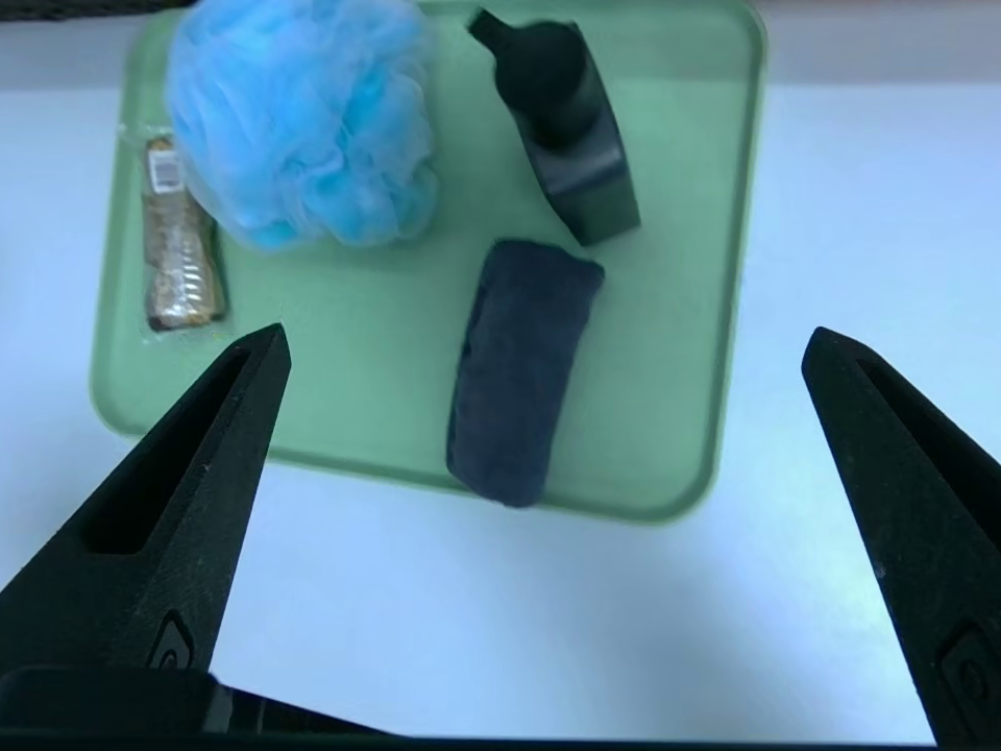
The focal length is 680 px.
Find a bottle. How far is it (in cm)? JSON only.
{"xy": [546, 76], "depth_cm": 22.0}
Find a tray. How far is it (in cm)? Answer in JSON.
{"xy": [370, 306], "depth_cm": 38.7}
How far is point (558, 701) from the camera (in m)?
0.352
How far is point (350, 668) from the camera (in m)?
0.386
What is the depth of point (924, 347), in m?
0.310
